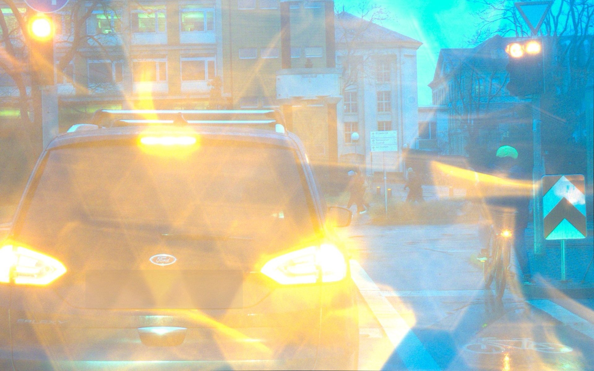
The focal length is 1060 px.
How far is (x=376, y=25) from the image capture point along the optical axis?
15696 mm

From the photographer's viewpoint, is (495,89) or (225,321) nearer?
(225,321)

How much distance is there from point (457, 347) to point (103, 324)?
8.47 meters

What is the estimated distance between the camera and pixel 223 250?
187 inches

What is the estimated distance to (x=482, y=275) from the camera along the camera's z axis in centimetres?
1252

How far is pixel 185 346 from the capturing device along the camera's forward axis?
183 inches

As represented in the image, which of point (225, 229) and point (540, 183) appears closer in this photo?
point (225, 229)

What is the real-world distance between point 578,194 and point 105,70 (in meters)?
5.79

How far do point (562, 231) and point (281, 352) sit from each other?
8296mm

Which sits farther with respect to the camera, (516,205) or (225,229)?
(516,205)

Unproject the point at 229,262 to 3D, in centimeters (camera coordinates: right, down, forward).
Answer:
(-29, 36, 470)

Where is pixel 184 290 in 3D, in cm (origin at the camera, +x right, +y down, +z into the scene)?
(-49, 48, 475)

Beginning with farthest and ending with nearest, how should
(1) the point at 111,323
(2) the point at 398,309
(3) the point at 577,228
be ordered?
(3) the point at 577,228, (2) the point at 398,309, (1) the point at 111,323

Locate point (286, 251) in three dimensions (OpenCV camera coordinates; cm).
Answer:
(-4, 31, 472)

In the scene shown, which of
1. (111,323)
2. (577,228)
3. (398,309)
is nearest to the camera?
(111,323)

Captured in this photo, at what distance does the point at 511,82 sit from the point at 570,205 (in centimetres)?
158

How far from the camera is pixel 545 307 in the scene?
12271 mm

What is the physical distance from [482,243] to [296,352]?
803 cm

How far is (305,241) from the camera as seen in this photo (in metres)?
4.69

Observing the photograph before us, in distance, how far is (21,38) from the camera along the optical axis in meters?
12.6

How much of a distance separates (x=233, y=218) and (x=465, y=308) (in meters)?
8.21

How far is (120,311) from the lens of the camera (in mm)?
4709

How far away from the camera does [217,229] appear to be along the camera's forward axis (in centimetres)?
476
